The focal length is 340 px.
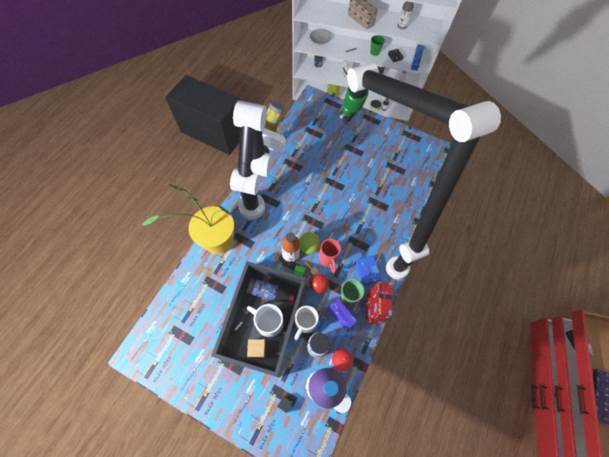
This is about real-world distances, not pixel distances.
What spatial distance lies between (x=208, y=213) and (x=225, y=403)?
57.5cm

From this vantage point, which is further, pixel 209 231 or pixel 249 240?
pixel 249 240

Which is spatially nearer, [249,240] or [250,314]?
[250,314]

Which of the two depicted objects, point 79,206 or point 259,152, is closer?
point 259,152

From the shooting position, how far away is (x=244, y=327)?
42.11 inches

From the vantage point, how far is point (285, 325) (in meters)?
1.082

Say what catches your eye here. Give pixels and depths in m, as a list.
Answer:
- cup [352,291]: 1.133 m
- box [368,270]: 1.141 m
- mug [330,250]: 1.190 m

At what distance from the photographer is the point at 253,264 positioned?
1.087m

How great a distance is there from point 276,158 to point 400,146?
0.509 metres

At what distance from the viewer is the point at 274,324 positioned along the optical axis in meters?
1.078

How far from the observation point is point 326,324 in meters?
1.090

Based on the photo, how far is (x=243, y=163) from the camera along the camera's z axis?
3.364 feet

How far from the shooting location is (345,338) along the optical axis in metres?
1.074

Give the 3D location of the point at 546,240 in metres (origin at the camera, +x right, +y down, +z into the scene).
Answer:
(1.564, 0.076, 2.191)

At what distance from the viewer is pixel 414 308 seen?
1984 mm

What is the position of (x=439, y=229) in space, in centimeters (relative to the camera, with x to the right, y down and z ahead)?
(87.8, 0.7, 220.0)

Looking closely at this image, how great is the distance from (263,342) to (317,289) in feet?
0.758

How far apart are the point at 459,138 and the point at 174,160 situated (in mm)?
2127
